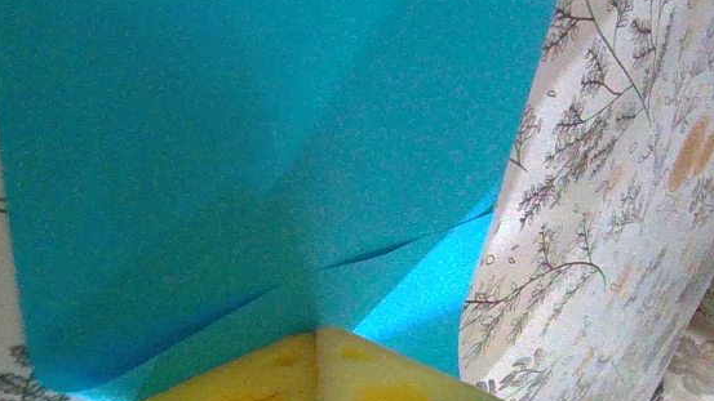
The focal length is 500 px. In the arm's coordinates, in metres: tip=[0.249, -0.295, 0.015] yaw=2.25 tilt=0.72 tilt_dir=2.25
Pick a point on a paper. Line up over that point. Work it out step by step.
Paper: pixel (278, 93)
Going straight down, the gripper lands at: (314, 352)
Gap right in the image ≈ -0.006 m
Gap up in the image ≈ 0.051 m
Image right, in the arm's axes = (cos(yaw), sin(yaw)) = (cos(2.25), sin(2.25)) = (-0.628, 0.778)
Image up, in the arm's axes = (-sin(yaw), cos(yaw)) = (-0.778, -0.628)
Move = gap right × image right + gap up × image up = -0.006 × (-0.628, 0.778) + 0.051 × (-0.778, -0.628) = (-0.036, -0.037) m
New position = tip + move = (0.249, -0.295) + (-0.036, -0.037) = (0.213, -0.332) m
Length of the move = √((-0.036)² + (-0.037)²) = 0.052 m
Lined up before moving (within 0.02 m)? 0.052 ≥ 0.02, so no
